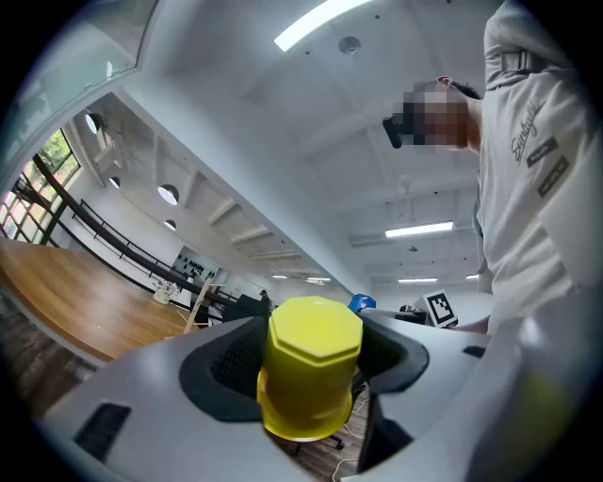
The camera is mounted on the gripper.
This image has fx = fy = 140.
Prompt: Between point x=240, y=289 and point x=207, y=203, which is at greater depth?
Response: point x=240, y=289

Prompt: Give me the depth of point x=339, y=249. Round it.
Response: about 3.5 m

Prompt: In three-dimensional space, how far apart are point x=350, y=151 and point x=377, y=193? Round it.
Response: about 1.1 m

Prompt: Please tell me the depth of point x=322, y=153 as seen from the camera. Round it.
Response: about 2.5 m

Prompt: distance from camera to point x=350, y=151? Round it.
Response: about 2.3 m

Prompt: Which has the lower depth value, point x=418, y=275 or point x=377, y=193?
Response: point x=377, y=193

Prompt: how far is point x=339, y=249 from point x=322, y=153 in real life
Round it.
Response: about 2.2 m

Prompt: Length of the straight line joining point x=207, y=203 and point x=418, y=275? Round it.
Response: about 8.4 m

